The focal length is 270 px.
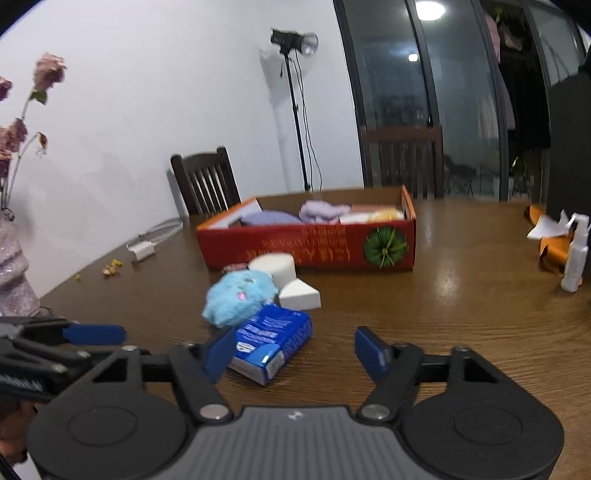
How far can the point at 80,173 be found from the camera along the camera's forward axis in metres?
0.565

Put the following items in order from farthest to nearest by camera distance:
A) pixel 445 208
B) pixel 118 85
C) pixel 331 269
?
pixel 118 85, pixel 445 208, pixel 331 269

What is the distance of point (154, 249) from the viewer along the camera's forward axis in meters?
0.611

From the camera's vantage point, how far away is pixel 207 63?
3.407ft

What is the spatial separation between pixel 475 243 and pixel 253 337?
0.372 metres

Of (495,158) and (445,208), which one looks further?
(495,158)

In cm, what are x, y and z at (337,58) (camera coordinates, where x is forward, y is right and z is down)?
(151.6, 28.6, -147.3)

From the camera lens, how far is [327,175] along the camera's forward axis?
1924mm

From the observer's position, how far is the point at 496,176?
161.8 cm

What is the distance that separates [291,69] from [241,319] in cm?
191.3

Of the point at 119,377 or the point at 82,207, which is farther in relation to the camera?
the point at 82,207

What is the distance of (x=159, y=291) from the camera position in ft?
1.309

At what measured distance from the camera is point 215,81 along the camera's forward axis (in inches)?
44.29

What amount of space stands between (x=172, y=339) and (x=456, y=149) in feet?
7.036

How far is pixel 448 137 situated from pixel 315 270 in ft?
6.300

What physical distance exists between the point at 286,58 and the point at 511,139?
248.2cm

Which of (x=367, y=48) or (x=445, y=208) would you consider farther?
(x=367, y=48)

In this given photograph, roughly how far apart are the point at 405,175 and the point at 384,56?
1047 millimetres

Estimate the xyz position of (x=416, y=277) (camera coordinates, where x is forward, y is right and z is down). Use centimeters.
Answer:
(31.9, 14.8, 1.3)

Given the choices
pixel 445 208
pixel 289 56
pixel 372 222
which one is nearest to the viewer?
pixel 372 222

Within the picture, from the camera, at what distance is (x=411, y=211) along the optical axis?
335 mm

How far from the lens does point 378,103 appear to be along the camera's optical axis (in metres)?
1.680

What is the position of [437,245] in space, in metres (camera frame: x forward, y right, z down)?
(0.390, 0.220, -0.034)
